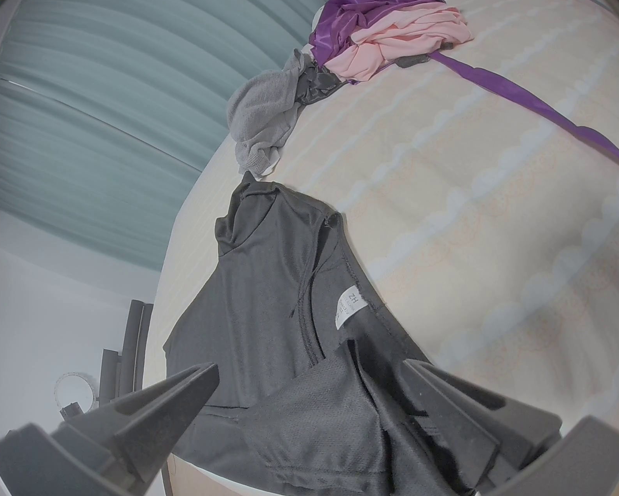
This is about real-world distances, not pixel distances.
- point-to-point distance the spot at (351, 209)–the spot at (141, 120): 68.9 inches
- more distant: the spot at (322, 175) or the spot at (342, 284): The spot at (322, 175)
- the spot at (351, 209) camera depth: 7.4 inches
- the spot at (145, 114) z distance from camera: 40.4 inches
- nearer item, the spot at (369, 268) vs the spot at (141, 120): The spot at (369, 268)
